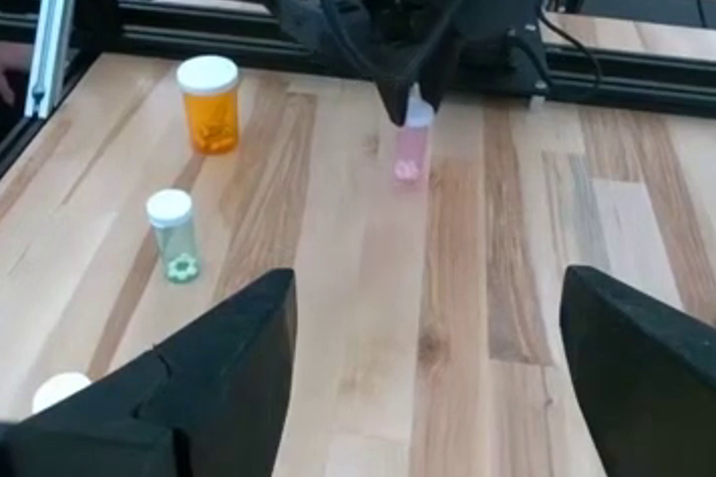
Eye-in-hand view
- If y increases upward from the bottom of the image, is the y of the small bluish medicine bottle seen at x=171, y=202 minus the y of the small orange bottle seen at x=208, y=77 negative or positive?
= negative
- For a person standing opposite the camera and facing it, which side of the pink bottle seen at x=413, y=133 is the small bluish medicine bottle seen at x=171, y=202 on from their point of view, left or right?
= right
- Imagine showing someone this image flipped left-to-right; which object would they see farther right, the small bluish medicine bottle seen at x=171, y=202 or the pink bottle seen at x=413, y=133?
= the small bluish medicine bottle
